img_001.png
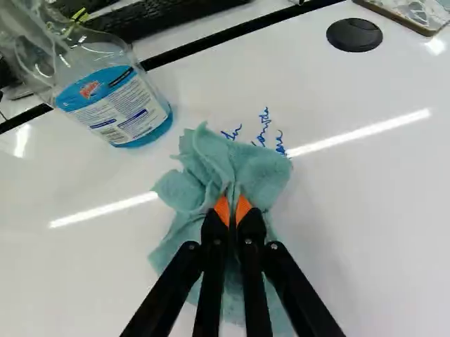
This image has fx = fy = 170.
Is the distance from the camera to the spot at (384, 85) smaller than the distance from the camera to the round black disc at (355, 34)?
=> yes
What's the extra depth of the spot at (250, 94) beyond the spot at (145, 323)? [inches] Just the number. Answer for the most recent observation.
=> 7.7
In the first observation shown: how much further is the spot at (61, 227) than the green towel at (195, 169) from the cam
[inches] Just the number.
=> 2.9
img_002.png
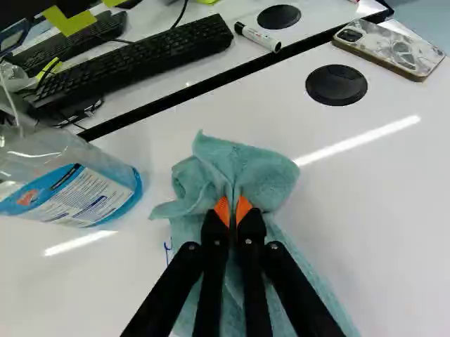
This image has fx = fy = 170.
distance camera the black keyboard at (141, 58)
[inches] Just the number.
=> 13.0
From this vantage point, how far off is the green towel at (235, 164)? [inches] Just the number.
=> 6.6
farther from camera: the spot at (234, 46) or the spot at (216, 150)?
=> spot at (234, 46)
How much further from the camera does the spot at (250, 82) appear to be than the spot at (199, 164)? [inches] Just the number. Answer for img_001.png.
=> 4.4
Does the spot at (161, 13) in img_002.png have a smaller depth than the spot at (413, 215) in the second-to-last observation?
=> no
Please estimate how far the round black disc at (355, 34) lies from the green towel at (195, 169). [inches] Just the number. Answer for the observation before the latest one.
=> 14.2
